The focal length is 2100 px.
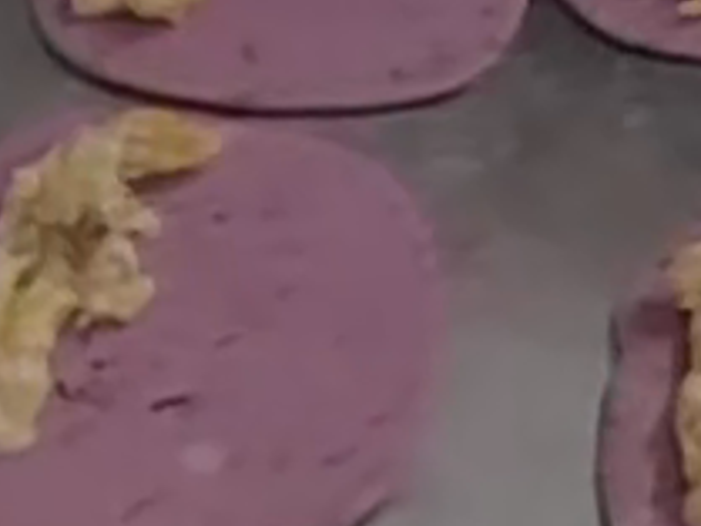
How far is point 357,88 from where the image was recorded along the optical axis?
0.57 m

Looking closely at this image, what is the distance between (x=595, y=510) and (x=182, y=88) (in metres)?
0.17

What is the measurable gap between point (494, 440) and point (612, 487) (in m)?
0.03

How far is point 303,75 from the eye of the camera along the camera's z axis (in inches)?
22.47

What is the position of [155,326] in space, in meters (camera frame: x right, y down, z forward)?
(-0.047, 0.015, 0.509)

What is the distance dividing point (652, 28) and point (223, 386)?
0.17m

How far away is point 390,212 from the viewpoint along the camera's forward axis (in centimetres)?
54.4

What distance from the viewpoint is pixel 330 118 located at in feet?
1.85

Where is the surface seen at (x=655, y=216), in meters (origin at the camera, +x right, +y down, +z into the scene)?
(0.080, -0.012, 0.548)

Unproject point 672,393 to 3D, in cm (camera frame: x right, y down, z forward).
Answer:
(7.7, 3.1, 50.1)

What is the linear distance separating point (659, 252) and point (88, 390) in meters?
0.15

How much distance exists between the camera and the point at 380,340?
513 mm

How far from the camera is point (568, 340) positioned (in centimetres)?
51.9

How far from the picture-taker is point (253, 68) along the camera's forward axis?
0.57 metres

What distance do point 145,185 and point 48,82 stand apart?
0.176 ft

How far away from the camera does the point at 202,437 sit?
19.29 inches

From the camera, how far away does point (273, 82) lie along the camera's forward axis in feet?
1.88
